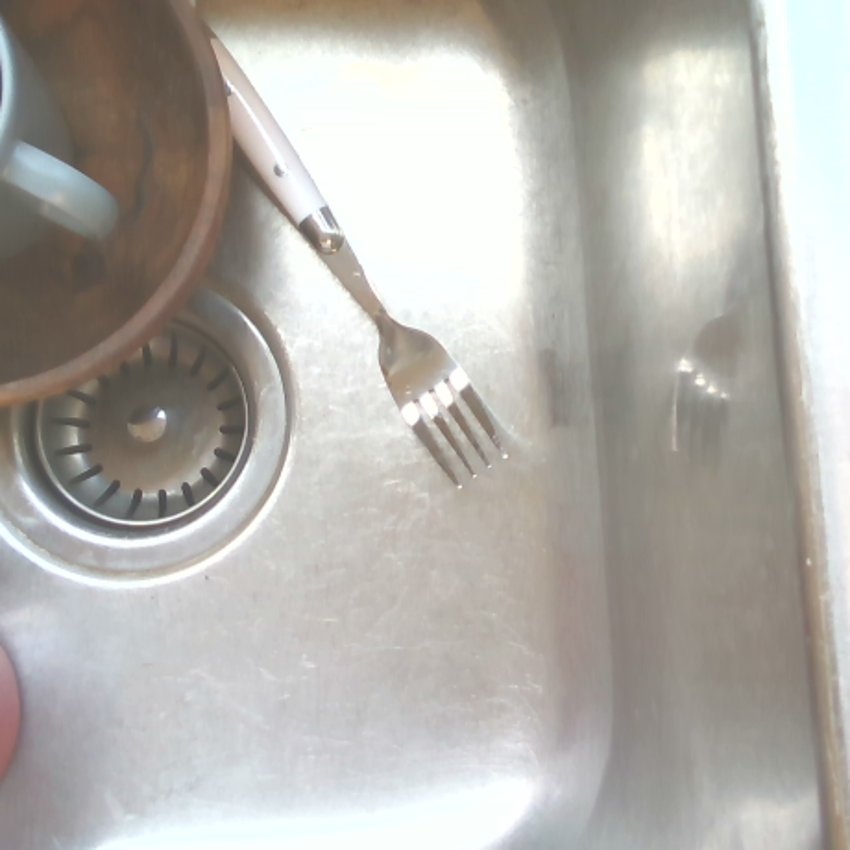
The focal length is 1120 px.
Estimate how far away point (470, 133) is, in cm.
41.9
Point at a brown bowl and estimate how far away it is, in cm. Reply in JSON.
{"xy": [12, 331], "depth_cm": 39.8}
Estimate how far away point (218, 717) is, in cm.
40.3
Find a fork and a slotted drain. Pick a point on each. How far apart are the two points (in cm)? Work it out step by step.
Fork: pixel (435, 396), depth ≈ 41.1 cm
Slotted drain: pixel (139, 448), depth ≈ 42.1 cm
Gap across the image ≈ 11.2 cm
Depth gap = 42.1 - 41.1 = 1.0 cm
Distance = sqrt(gap across the image^2 + depth gap^2) = sqrt(11.2^2 + 1.0^2) = 11.2 cm
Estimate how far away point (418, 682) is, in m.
0.403
